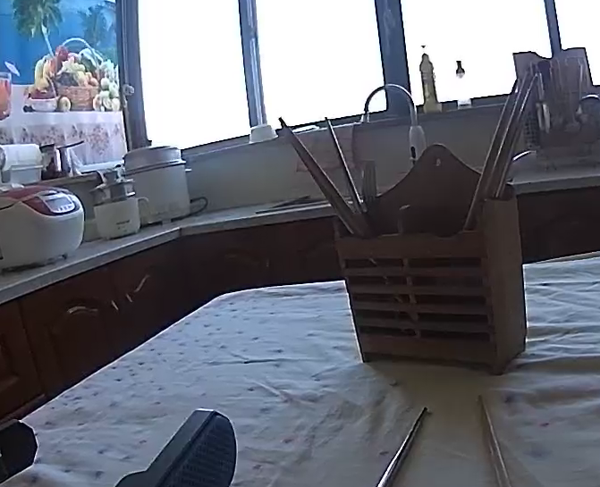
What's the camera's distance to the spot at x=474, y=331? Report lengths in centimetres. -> It's roughly 42 centimetres from the lens.
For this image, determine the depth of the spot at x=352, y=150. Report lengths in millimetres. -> Close to 2114 millimetres.
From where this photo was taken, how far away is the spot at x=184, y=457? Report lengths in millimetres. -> It's 95 millimetres away.
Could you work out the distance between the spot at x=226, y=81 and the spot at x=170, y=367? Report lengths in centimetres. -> Estimated: 213 centimetres.
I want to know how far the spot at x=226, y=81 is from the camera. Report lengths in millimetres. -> 2510 millimetres, roughly.
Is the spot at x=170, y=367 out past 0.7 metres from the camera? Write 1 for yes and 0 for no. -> 0
